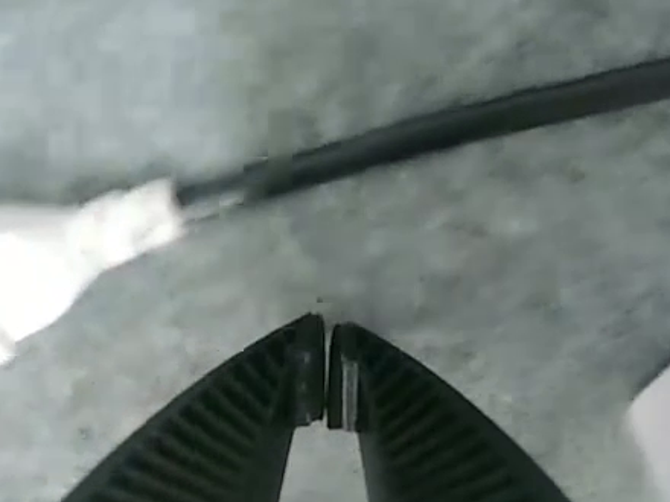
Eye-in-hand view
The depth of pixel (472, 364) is 5.1 inches.
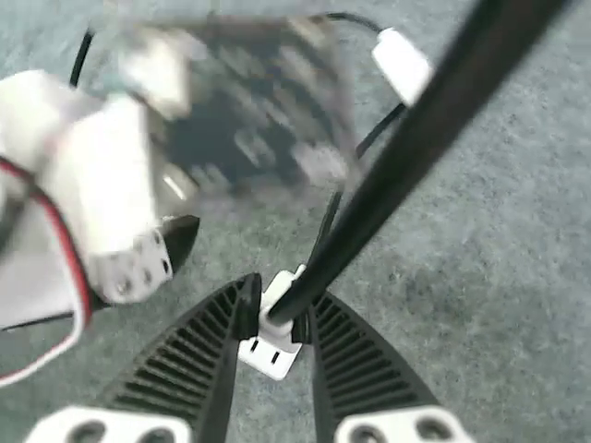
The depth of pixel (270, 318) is 4.8 inches.
